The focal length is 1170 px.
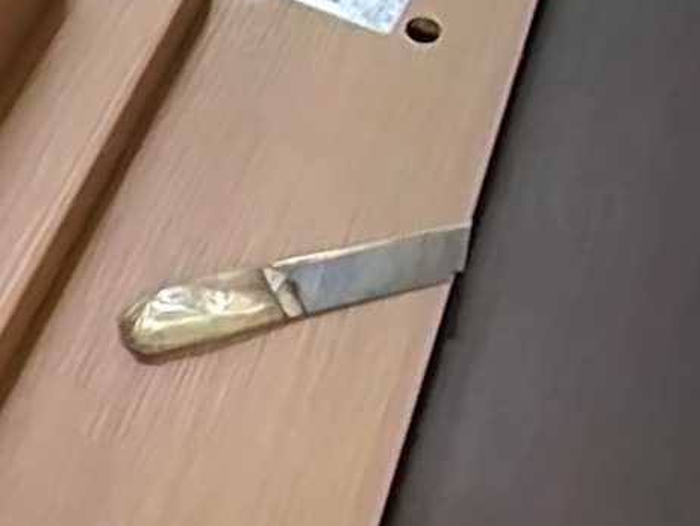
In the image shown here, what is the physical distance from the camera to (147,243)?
1.098 feet

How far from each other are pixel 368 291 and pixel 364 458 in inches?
2.15

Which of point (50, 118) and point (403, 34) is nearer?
point (50, 118)

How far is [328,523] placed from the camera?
11.77 inches

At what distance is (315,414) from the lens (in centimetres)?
31.8

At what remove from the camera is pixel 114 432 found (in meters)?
0.309

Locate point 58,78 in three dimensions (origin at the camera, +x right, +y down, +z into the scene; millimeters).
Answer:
(-86, -55, 345)

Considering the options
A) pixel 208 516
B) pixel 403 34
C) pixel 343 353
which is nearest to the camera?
pixel 208 516

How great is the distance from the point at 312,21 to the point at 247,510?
177 millimetres

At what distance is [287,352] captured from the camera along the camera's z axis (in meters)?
0.331

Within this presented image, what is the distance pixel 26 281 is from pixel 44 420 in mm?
38

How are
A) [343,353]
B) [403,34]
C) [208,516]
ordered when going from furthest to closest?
[403,34] → [343,353] → [208,516]

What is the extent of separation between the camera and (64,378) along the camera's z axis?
0.312 metres

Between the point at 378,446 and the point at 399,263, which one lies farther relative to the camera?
the point at 399,263

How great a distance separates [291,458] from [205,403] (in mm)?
29

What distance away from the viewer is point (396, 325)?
0.336 meters

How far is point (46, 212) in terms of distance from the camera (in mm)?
321

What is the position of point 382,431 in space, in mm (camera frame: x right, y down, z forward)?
(9, 45, 314)

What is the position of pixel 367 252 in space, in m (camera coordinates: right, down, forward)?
(0.005, -0.003, 0.345)

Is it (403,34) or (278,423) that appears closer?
(278,423)

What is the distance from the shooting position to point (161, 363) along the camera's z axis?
1.048ft

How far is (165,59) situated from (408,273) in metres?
0.101

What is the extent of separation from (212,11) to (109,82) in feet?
0.193
